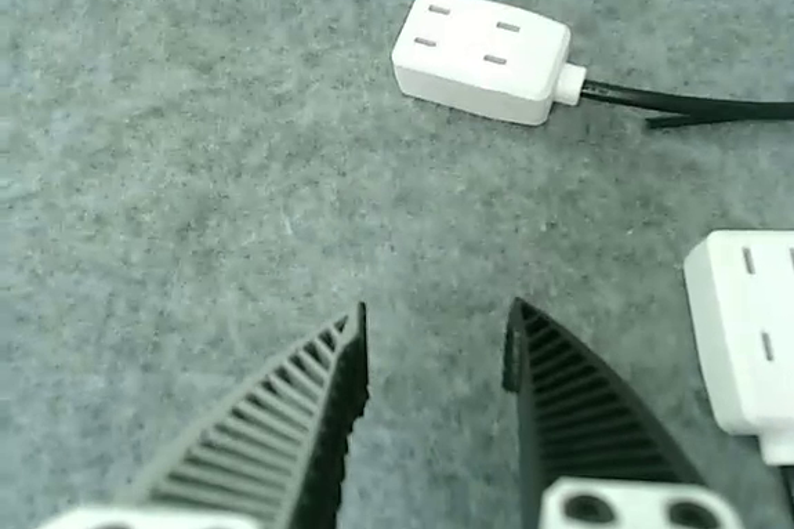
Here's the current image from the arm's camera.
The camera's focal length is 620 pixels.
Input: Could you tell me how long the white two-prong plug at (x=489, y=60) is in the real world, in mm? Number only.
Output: 56
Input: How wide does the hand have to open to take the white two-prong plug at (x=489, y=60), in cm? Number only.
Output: 3.3
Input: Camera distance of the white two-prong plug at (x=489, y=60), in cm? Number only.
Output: 18.1
